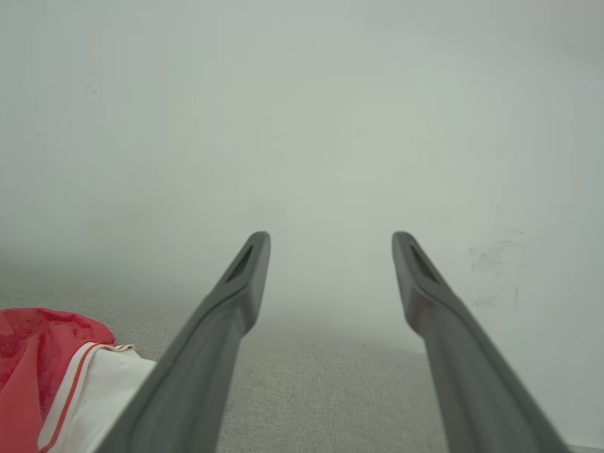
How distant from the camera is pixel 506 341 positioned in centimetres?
55.8

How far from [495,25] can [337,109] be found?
263 mm

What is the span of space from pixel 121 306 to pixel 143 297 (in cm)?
3.3

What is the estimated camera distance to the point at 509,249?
508mm

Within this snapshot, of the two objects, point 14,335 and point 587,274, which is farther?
point 587,274

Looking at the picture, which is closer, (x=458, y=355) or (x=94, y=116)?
(x=458, y=355)

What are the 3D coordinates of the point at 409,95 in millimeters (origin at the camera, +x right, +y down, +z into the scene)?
(168, -205, 461)

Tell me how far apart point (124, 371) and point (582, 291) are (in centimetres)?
72.0

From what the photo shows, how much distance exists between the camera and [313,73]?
0.471m

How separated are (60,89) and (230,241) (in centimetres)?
38.4

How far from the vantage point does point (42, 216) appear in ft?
1.981

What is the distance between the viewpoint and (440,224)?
51.2 cm

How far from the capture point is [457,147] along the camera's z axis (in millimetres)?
473

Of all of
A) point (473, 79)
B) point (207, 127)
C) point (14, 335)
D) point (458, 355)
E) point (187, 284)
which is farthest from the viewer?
point (187, 284)

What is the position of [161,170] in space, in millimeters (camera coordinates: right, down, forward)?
(-244, -97, 547)

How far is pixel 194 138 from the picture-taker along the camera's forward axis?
0.524 meters

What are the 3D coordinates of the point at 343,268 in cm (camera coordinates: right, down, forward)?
(7.7, 7.7, 55.7)

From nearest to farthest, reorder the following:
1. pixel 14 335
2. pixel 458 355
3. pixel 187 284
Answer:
pixel 458 355, pixel 14 335, pixel 187 284

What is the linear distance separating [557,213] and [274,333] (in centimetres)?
50.4

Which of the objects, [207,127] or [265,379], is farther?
[207,127]

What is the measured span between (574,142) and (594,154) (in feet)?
0.141

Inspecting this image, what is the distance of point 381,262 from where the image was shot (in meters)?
0.545

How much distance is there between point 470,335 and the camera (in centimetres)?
6.4
